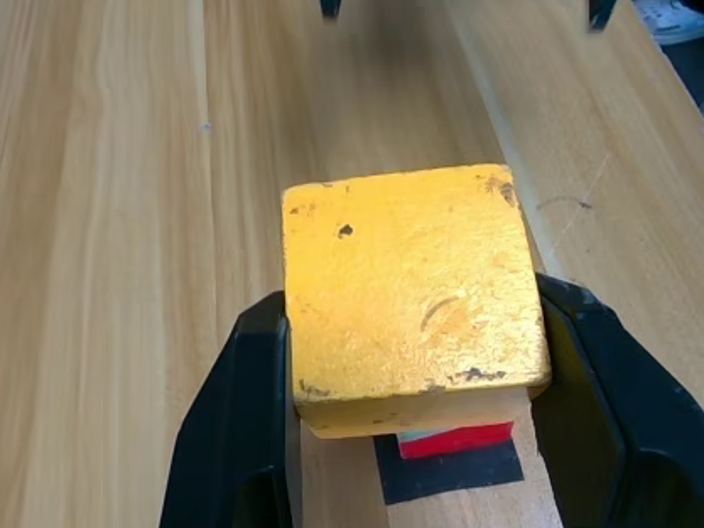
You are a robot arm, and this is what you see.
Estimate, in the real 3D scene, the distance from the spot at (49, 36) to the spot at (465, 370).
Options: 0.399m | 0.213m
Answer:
0.399m
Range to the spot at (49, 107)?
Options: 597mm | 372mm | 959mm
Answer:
372mm
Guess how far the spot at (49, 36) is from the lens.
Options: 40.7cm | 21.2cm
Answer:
40.7cm
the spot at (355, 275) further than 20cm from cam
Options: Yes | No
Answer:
No
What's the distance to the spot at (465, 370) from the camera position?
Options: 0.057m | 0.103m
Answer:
0.103m
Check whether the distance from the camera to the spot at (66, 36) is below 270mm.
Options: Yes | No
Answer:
No
